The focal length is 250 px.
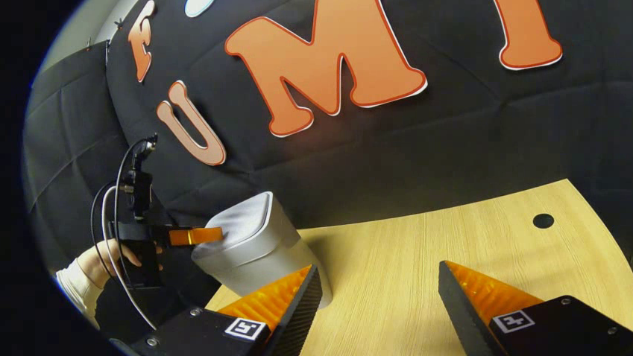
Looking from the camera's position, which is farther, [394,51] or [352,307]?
[352,307]

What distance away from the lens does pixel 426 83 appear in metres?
0.378

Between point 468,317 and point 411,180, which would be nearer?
point 468,317

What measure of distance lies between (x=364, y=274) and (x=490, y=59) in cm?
58.8

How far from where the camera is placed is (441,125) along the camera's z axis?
0.425 metres

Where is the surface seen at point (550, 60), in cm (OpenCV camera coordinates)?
(43.8, -26.5, 23.5)

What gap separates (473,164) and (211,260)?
0.594 m

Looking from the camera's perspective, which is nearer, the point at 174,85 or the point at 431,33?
the point at 431,33

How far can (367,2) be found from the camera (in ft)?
1.015

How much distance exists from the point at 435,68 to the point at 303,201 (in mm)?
512

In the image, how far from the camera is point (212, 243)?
42.4 centimetres

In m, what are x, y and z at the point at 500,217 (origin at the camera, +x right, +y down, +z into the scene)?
(0.436, 0.119, 0.447)

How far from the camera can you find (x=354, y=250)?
0.605 metres

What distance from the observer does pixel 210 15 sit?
40.5 cm

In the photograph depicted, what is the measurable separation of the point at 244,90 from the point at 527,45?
617mm

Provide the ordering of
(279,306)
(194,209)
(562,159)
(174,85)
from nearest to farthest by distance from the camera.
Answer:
(279,306) < (562,159) < (174,85) < (194,209)

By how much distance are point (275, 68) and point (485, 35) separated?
1.382ft

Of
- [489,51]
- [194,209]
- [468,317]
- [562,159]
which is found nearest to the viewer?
[468,317]

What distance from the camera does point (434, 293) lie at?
0.375m

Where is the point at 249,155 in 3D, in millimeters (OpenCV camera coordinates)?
(-185, -67, 633)

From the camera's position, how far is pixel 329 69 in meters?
0.419

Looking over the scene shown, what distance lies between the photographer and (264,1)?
0.357 metres

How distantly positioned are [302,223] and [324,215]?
9.4 centimetres
